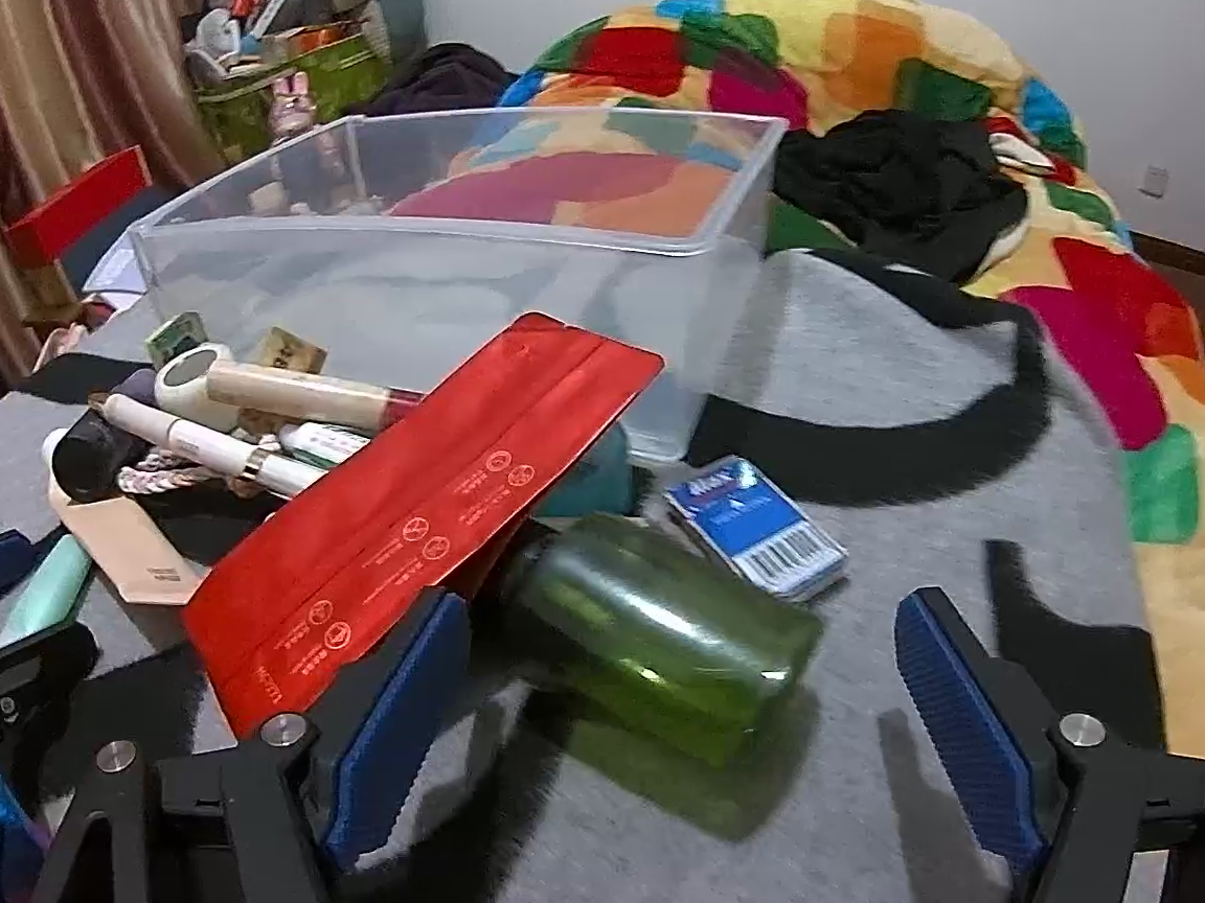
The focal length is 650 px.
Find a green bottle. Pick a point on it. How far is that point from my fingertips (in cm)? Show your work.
Where the fingertips would meet: at (681, 610), depth: about 12.9 cm
Green bottle: at (629, 617), depth: about 11.6 cm
Forward = object depth - fingertip depth = 11.6 - 12.9 = -1.3 cm
Right of the fingertips: about -1.0 cm
Down from the fingertips: about -0.2 cm
Total distance = sqrt(forward^2 + right^2 + down^2) = sqrt((-1.3)^2 + (-1.0)^2 + (-0.2)^2) = 1.7 cm
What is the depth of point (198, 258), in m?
0.198
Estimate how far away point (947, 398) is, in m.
0.218
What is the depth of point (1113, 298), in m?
0.482
